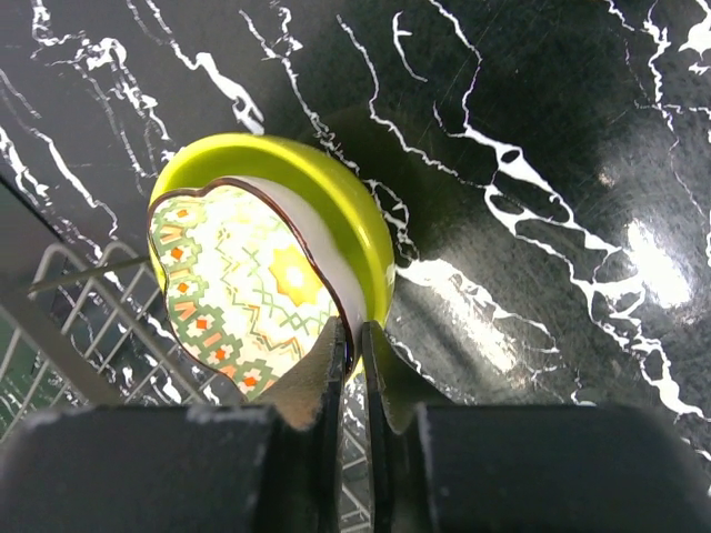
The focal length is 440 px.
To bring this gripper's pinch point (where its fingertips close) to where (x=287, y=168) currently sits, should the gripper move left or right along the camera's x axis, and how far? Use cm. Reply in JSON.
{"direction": "left", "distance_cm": 2.4}

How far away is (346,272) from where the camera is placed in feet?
0.48

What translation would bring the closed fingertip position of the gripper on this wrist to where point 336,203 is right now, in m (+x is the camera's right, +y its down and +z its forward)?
(-0.006, -0.043, 0.001)

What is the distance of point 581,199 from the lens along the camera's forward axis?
0.548ft

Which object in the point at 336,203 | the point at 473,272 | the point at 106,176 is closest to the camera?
the point at 336,203

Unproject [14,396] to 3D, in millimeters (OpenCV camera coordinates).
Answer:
(-379, 138, 473)

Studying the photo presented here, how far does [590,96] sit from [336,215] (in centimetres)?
9.9

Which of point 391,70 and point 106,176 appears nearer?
point 391,70

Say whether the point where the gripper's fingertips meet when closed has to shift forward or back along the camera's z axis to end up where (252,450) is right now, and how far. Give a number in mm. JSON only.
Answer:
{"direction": "back", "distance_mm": 109}

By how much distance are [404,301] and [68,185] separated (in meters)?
0.24

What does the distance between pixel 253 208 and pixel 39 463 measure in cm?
15.1

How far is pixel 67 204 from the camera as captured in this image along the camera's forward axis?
299 mm

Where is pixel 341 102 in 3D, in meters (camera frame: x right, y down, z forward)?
(-0.008, -0.074, 0.191)

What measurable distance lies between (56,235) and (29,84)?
0.347 ft

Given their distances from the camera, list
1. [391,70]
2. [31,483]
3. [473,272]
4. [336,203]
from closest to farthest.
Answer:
[31,483]
[336,203]
[391,70]
[473,272]

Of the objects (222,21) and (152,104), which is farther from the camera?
(152,104)

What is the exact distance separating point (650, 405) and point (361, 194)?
156mm

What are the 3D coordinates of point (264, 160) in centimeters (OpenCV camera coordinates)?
(-3.4, -4.0, 15.7)

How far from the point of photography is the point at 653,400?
0.19 metres

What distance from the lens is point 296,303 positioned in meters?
0.19

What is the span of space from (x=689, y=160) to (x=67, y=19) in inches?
11.91

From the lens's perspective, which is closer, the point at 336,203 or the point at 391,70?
the point at 336,203

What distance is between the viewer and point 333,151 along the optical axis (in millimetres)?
202

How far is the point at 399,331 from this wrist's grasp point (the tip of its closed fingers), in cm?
8.2

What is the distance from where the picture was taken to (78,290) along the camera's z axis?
13.23 inches

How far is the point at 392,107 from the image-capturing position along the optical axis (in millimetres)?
182

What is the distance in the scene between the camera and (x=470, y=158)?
0.583 feet
